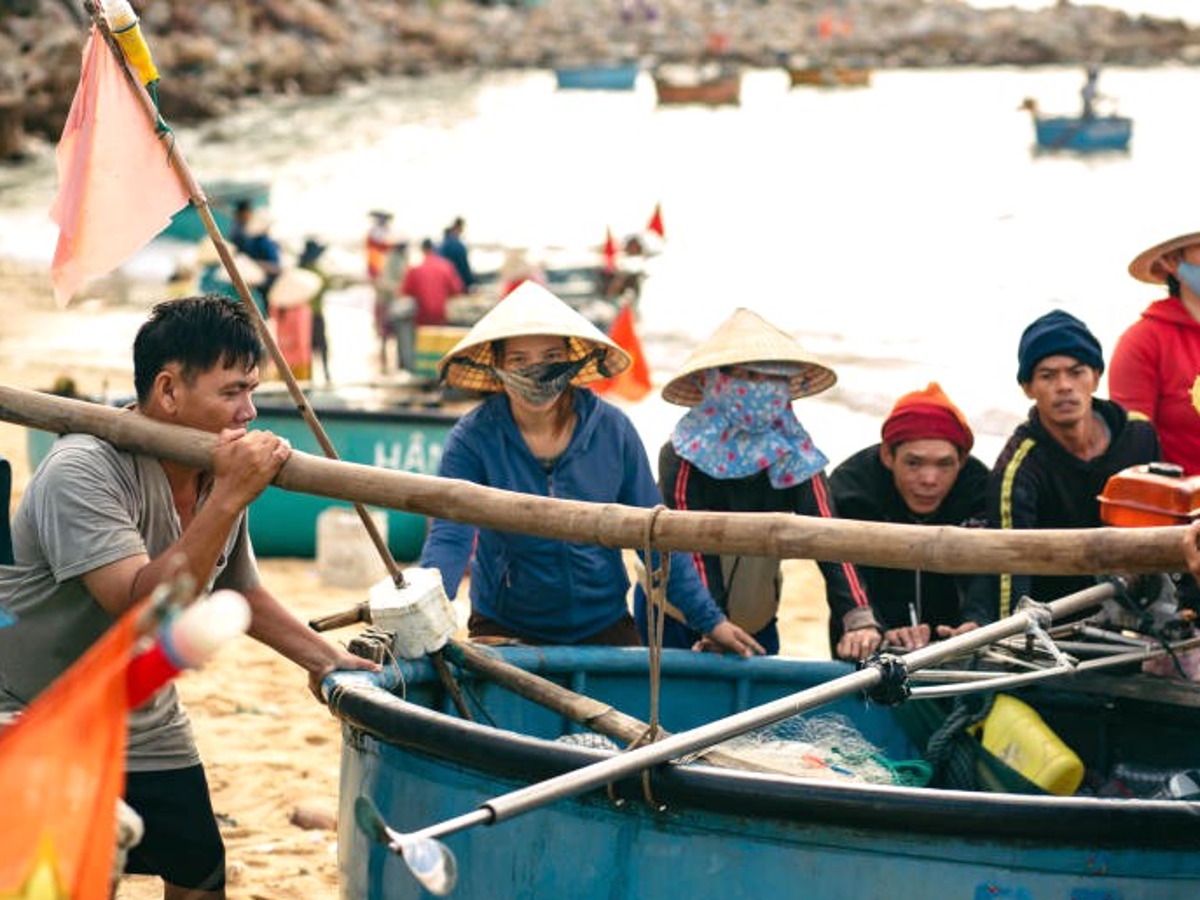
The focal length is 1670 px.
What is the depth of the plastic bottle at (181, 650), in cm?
231.1
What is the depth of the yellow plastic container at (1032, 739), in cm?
436.3
